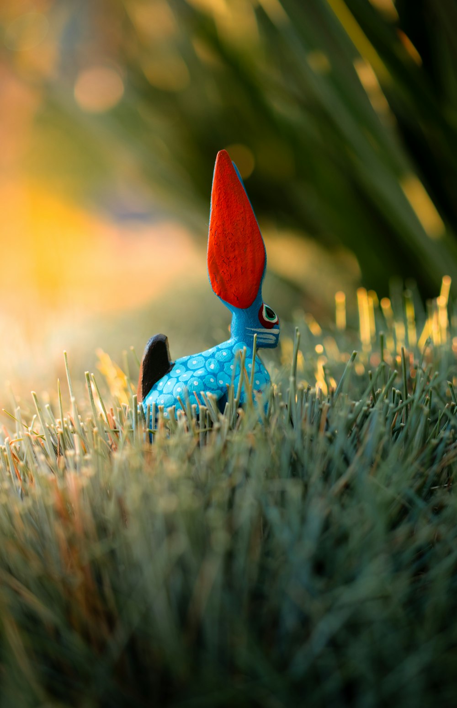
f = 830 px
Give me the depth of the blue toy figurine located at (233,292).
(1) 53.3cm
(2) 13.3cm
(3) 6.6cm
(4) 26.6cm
4
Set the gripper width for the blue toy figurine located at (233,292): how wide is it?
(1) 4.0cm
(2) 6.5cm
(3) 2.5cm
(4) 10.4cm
1
